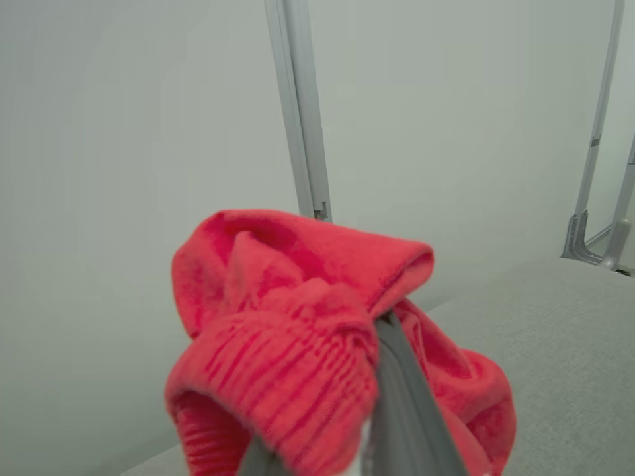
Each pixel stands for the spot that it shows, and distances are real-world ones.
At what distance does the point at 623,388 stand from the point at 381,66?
0.62 meters

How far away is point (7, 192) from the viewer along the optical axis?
0.44 metres

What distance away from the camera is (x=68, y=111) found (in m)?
0.45

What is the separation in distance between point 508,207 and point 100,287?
3.266 feet

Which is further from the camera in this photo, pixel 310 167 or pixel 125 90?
pixel 310 167

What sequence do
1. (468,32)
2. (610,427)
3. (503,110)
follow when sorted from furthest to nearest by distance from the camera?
1. (503,110)
2. (468,32)
3. (610,427)

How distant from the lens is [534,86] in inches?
31.90

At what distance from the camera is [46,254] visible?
0.48 meters

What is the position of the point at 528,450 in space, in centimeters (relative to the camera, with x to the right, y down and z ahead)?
(19.4, 19.7, 26.6)

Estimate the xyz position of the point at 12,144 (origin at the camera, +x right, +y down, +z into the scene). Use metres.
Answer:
(-0.374, -0.115, 0.433)

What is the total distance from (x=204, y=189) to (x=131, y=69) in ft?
0.60

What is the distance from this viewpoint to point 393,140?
682mm

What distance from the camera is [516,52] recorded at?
29.54 inches

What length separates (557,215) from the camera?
104.7 cm

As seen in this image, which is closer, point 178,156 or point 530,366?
point 530,366

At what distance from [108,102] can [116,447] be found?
22.71 inches

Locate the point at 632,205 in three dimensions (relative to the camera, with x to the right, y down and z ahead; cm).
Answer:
(101.8, -11.0, 92.4)

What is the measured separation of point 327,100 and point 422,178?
289 millimetres

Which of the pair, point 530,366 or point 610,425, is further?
point 530,366

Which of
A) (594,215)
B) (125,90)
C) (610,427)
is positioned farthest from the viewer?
(594,215)

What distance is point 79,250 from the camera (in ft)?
1.63

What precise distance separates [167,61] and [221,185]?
183mm

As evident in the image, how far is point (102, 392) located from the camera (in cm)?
56.1
